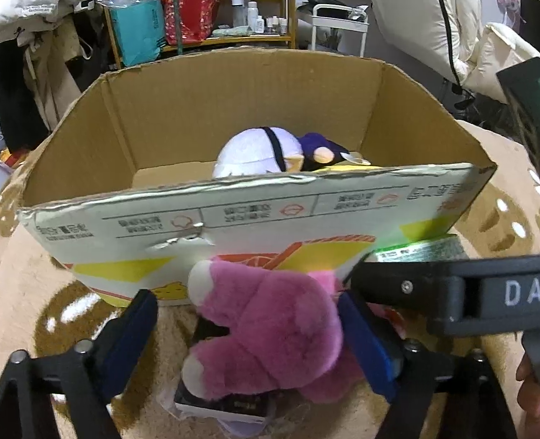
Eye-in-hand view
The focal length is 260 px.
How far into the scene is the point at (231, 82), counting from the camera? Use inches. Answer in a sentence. From the viewpoint of this photo, the point at (231, 82) is 7.2 in away.
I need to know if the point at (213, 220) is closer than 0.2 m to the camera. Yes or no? yes
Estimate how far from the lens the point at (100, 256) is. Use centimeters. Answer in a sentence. In this image, the depth of the point at (100, 256) is roughly 9.6 cm.
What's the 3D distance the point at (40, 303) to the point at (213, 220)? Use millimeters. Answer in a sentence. The point at (40, 303) and the point at (213, 220) are 186 mm apart.
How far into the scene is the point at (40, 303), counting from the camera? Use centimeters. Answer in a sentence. The estimated depth of the point at (40, 303) from the camera is 14.0 cm.
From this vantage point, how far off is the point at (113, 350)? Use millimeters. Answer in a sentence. The point at (113, 350) has a depth from the camera of 62 mm.
